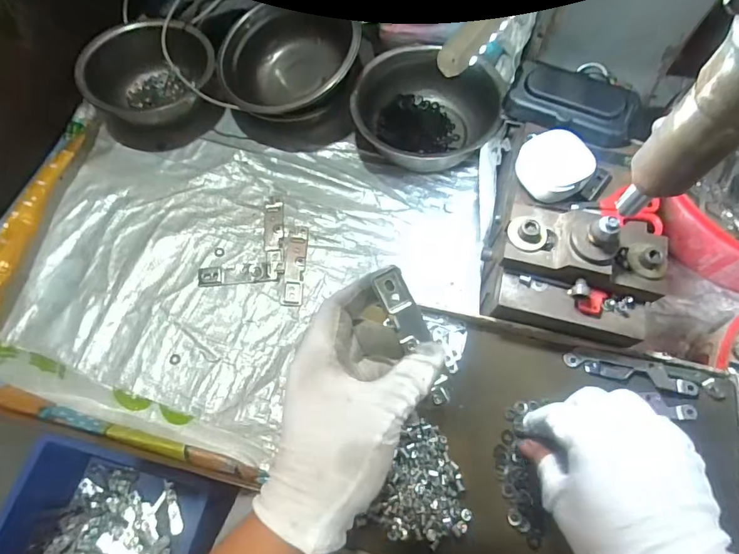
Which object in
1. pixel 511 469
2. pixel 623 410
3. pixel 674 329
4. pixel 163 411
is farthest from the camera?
pixel 674 329

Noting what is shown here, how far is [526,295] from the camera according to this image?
0.348 meters

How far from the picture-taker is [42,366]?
1.325 ft

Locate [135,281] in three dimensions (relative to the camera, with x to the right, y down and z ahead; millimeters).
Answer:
(-239, 5, 460)

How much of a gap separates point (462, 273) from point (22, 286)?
446 millimetres

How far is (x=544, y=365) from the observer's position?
14.28 inches

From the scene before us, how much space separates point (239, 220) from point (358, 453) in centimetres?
33.4

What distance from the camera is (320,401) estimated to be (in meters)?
0.240

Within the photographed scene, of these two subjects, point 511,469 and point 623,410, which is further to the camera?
point 511,469

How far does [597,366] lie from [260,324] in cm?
30.3

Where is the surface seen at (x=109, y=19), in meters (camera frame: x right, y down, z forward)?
(-0.322, -0.319, 0.560)

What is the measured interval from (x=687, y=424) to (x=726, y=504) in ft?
0.182

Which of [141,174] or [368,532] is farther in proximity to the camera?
[141,174]

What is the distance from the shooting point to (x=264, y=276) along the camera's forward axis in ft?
1.522

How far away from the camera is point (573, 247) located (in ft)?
1.088

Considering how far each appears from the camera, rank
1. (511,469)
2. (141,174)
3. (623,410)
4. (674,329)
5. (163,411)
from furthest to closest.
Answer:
(141,174), (674,329), (163,411), (511,469), (623,410)

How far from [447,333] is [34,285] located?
1.359 ft

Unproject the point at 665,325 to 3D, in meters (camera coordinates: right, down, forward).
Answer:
(0.289, 0.047, 0.441)

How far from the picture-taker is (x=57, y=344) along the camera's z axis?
43.0 cm

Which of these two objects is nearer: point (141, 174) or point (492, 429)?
point (492, 429)

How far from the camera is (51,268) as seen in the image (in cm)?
46.5

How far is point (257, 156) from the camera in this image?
1.697 feet

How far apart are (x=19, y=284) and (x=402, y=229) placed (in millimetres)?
391
